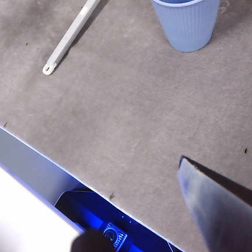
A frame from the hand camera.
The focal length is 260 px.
Tell me whether the jaws would still fall short of the cup at (186, 10) once pushed 5 in along their axis.
A) No B) Yes
Answer:
B) Yes
In the gripper frame, what is the left/right and up/down move toward the cup at (186, 10)?
A) left 4 in / down 3 in B) left 4 in / up 3 in C) right 4 in / up 3 in D) right 4 in / down 3 in
Answer:
C) right 4 in / up 3 in
